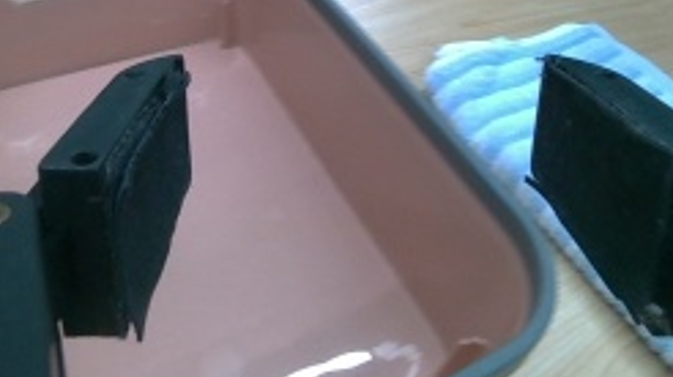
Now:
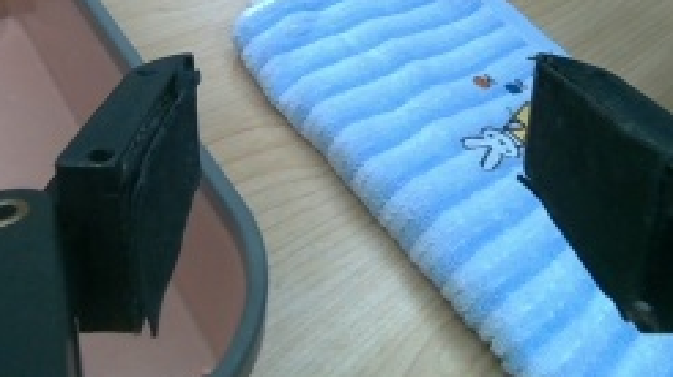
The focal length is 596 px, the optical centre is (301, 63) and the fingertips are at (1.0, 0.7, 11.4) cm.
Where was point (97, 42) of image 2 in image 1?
[368, 75]
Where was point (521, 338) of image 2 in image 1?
out of view
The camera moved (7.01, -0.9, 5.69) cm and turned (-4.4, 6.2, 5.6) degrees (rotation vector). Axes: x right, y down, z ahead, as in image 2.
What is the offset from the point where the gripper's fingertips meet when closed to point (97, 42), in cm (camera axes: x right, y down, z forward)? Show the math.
In image 1: (368, 75)
Lens distortion: small
Without the rotation = (368, 75) rotated by (4.4, -6.2, -5.6) degrees = (302, 26)
Disparity in x = 302 - 97 = 205 px
Pixels from centre = 302 - 301 = 1 px
Depth = (focal length * move right - pixels from centre * move ahead) / disparity = (596 * 7.01 - 1 * 5.69) / 205 = (4177.96 - 5.69) / 205 = 4172.27 / 205 = 20.4 cm
Right of the camera = (x - centre x) * depth / focal length = (97 - 301) * 20.4 / 596 = -7.0 cm
Down from the camera = (y - centre y) * depth / focal length = (42 - 63) * 20.4 / 596 = -0.7 cm
From the fingertips = (right, down, depth) - fingertips = (-7.0, -0.7, 20.4) - (1.0, 0.7, 11.4) = (-8.0, -1.4, 9.0) cm
Between the fingers? no
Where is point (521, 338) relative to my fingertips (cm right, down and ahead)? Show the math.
In image 1: out of view, so can't triangulate
Depth by eye: about 20.7 cm
Right of the camera: about 7.7 cm
Down from the camera: about 9.7 cm
From the fingertips = (right, down, depth) - fingertips = (7.7, 9.7, 20.7) - (1.0, 0.7, 11.4) = (6.7, 9.0, 9.3) cm
Between the fingers? no
